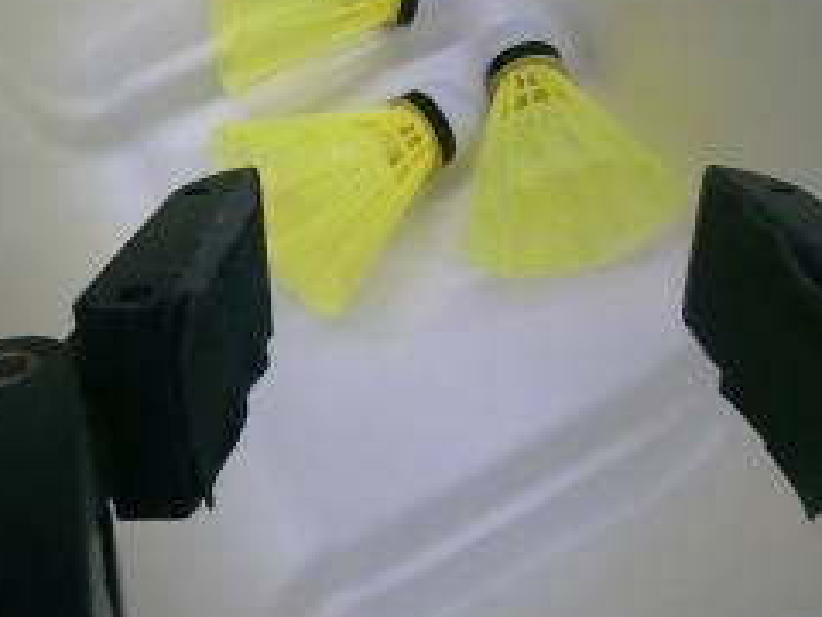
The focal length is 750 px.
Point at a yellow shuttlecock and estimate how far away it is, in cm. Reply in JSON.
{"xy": [577, 193], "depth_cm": 22.4}
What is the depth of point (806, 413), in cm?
8.2
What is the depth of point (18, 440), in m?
0.063
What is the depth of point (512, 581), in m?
0.236
